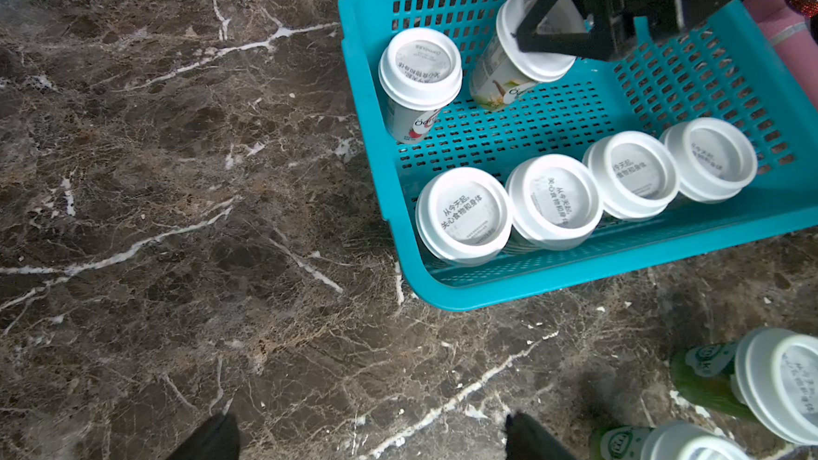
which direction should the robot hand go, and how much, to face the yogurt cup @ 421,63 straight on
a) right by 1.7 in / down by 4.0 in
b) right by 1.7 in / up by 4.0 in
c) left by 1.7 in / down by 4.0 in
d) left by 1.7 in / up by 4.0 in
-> b) right by 1.7 in / up by 4.0 in
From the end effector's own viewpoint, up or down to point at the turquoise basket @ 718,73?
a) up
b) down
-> a) up
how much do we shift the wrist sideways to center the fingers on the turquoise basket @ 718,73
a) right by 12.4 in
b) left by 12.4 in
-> a) right by 12.4 in
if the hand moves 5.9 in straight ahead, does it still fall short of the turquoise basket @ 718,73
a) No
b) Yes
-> b) Yes
